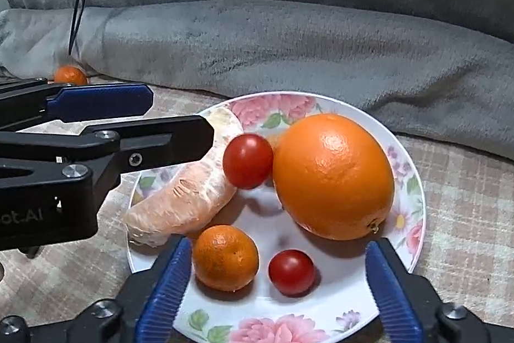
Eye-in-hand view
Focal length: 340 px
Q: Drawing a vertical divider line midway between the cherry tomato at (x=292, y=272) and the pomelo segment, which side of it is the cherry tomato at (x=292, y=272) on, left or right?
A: right
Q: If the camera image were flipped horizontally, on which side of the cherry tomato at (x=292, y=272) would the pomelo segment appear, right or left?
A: right
